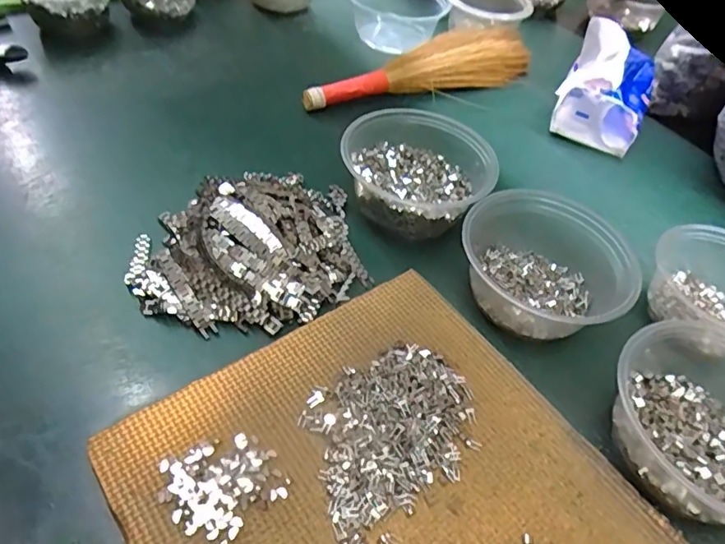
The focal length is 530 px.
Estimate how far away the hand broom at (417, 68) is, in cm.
64.2
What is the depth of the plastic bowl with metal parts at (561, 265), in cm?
43.0
